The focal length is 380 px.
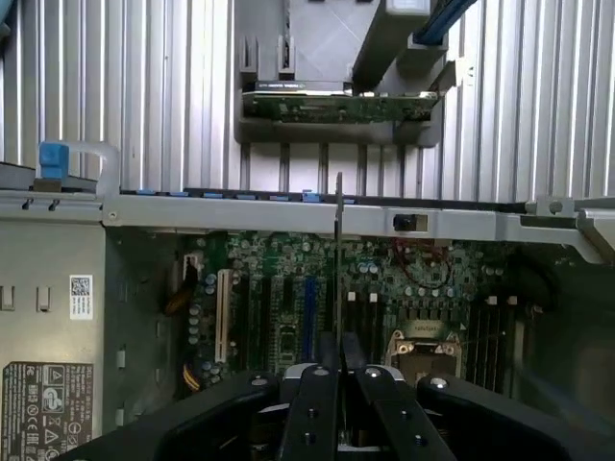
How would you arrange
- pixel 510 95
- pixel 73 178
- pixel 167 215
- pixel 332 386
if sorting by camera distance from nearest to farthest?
pixel 332 386 → pixel 167 215 → pixel 73 178 → pixel 510 95

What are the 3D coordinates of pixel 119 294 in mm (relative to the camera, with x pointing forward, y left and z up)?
(234, 117, -37)

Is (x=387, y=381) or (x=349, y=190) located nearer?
(x=387, y=381)

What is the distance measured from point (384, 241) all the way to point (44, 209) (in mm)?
272

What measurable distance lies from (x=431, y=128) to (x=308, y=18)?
0.536 feet

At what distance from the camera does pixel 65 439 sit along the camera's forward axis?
0.704 feet

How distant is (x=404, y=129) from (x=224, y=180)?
0.18 m

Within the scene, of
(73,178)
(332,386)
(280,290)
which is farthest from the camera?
(280,290)

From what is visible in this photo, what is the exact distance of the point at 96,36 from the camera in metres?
0.37

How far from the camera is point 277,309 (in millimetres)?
366

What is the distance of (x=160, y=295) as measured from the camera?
0.31 meters

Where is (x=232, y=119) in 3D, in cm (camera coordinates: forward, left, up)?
(37.7, 7.4, 11.5)

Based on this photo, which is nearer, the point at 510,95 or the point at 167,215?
the point at 167,215

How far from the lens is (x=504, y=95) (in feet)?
1.28

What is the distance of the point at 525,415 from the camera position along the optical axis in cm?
8.4

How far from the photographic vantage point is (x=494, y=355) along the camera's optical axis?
14.75 inches

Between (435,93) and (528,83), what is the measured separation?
164 mm

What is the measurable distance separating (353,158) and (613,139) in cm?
27.8

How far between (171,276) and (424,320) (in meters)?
0.24

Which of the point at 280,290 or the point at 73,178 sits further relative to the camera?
the point at 280,290

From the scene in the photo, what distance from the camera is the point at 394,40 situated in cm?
28.0

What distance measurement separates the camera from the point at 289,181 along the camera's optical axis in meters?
0.38

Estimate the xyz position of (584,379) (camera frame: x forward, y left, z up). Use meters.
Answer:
(0.289, -0.215, -0.112)
